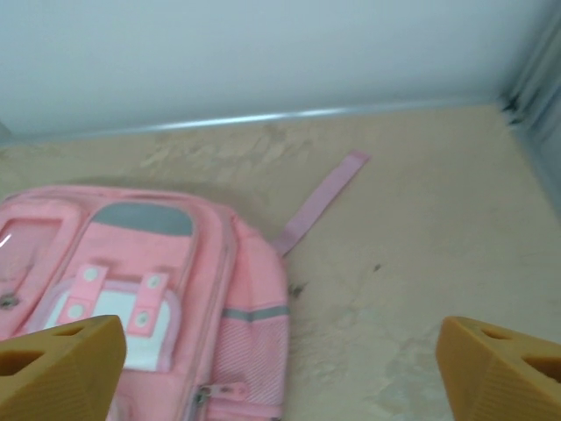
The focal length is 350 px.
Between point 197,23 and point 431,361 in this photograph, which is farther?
point 197,23

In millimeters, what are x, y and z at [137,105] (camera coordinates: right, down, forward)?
(-242, -176, 589)

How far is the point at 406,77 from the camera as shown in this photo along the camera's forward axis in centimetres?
56.3

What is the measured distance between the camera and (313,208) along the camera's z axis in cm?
43.8

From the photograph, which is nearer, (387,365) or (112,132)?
(387,365)

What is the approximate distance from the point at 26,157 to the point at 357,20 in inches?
21.51

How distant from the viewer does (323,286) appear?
38.1 centimetres

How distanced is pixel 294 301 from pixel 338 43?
37.8cm

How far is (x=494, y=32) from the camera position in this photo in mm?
505

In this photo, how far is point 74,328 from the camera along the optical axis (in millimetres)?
83

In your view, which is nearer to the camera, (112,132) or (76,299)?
(76,299)

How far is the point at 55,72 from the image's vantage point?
532mm

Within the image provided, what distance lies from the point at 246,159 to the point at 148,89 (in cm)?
21.9

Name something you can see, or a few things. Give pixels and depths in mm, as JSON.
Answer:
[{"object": "backpack", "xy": [149, 289], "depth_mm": 303}, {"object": "pink strap", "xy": [320, 200], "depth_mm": 443}]

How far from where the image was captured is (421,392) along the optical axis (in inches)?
12.39

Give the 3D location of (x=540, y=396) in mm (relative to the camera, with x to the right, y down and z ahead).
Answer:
(45, 32, 59)

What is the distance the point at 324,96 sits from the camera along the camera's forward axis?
23.19 inches

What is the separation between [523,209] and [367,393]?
28.5 cm
